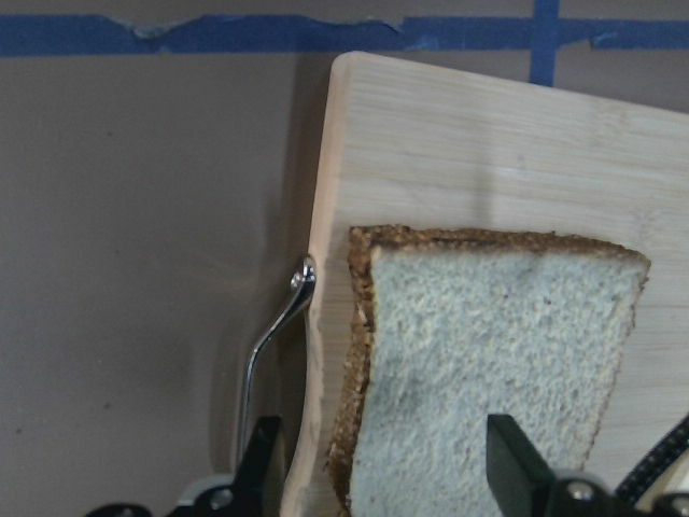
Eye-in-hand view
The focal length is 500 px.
The displacement from the fingertips to the wooden cutting board near (432, 145) in the end-effector frame is 1 cm to the right, 9 cm up and 0 cm forward.
To reach the bread near (477, 323), the hand has to go right.
Measured in the wrist cam image, the bread near (477, 323)'s vertical distance from the end effector's aim line is 4 cm up.
